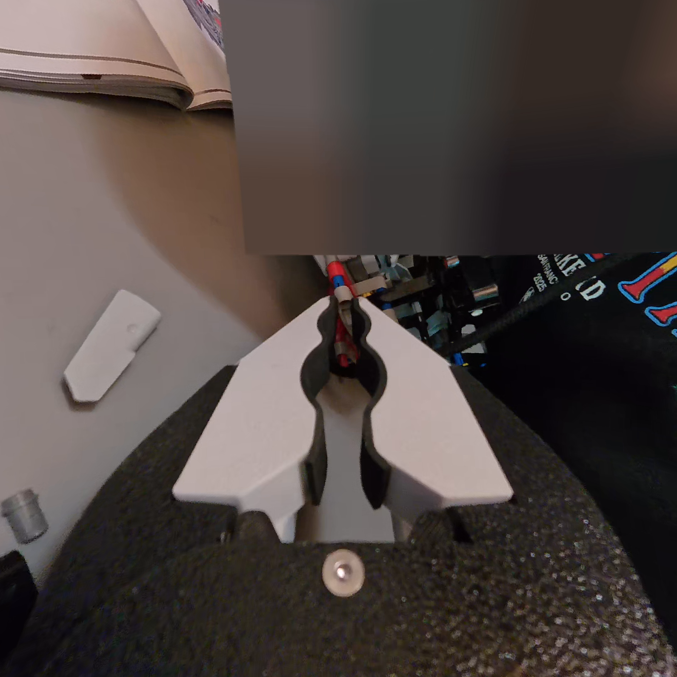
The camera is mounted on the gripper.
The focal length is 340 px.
**How far from the camera would you say pixel (588, 395) is, in centimetres?**
Approximately 24.3 centimetres.

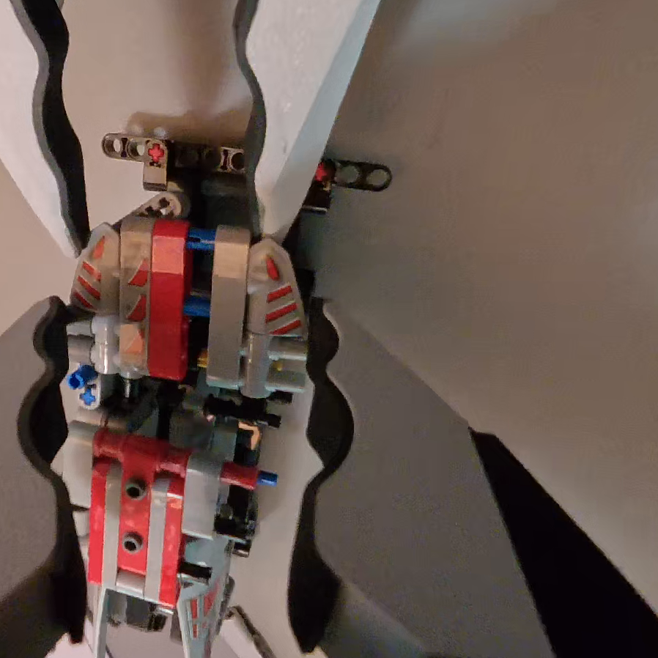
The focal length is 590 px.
**How far from the camera would you say pixel (128, 489) is, in centimetres?**
Approximately 13.3 centimetres.

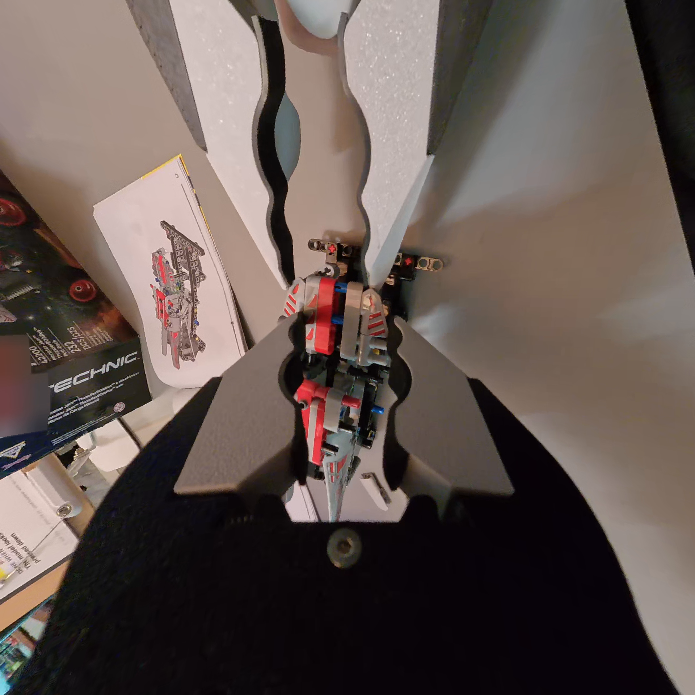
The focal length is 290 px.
**How far from the camera would you say the white table at (564, 338) is, in centimetres?**
Approximately 17.2 centimetres.

